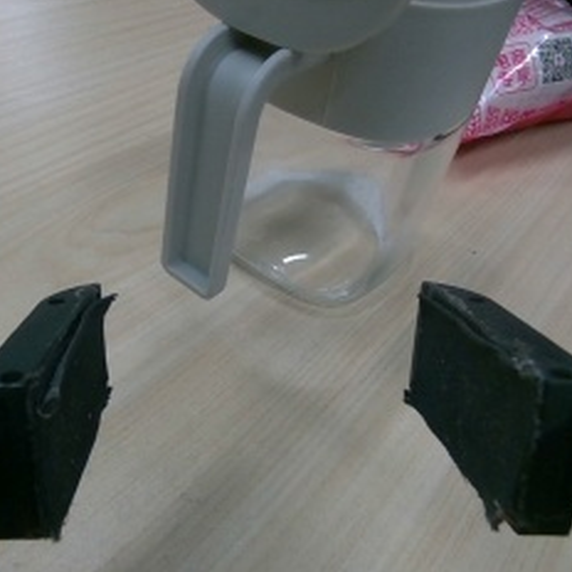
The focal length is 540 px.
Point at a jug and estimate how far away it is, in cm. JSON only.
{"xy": [343, 67], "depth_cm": 13.3}
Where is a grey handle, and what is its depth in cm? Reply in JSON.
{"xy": [235, 67], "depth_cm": 12.5}
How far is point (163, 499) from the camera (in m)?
0.138
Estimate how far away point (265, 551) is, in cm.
13.1
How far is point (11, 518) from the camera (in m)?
0.070
